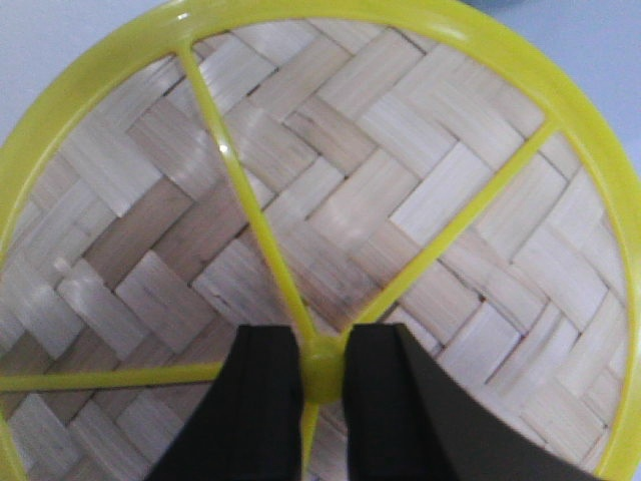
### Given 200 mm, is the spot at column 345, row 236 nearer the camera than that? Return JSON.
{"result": true}

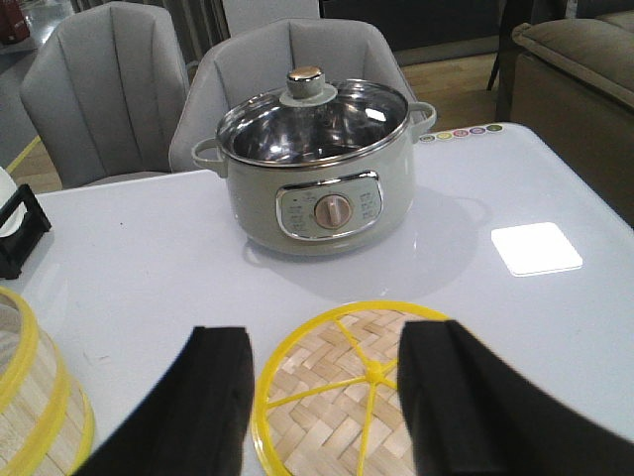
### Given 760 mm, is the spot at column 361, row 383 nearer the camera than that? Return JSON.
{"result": true}

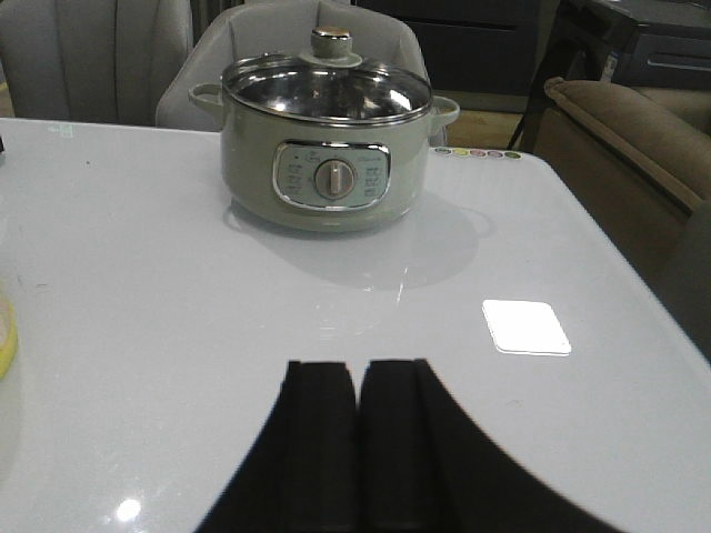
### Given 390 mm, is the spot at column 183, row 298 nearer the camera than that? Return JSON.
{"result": false}

